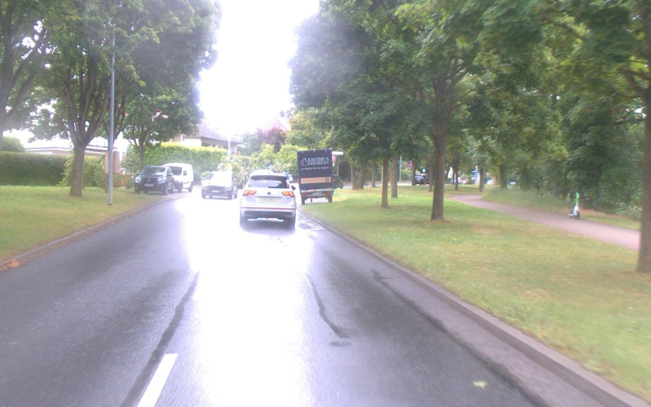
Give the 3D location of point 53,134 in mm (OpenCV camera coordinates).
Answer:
(-12910, -3138, 34313)

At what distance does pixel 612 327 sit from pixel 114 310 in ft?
17.8

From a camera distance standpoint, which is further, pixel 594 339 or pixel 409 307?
pixel 409 307

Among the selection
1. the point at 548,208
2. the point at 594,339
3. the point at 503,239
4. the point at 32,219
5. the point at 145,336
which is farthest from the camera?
the point at 548,208

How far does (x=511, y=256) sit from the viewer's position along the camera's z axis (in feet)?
42.6

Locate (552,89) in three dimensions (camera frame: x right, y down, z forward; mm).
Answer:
(6814, -3270, 21574)

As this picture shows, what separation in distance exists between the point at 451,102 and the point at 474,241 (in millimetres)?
5437

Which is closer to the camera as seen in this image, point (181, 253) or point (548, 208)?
point (181, 253)

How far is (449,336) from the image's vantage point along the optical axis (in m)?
7.28

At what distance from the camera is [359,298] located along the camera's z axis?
9424 millimetres

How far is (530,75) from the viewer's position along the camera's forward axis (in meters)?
19.9

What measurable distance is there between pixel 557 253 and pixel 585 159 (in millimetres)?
20375

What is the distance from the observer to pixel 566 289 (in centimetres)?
931

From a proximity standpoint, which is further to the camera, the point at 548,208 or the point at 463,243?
the point at 548,208

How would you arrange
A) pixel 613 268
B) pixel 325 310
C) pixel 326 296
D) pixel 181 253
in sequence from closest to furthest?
pixel 325 310, pixel 326 296, pixel 613 268, pixel 181 253

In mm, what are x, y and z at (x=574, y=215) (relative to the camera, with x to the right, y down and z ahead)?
(10577, 495, 30729)

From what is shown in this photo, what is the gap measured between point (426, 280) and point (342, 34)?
35.5 ft

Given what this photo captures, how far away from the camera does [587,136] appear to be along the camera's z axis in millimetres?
31474

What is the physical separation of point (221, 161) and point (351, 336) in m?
62.6

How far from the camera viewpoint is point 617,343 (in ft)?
19.5

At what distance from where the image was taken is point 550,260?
1249cm

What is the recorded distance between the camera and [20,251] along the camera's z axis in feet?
43.8

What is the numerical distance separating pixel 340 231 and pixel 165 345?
546 inches
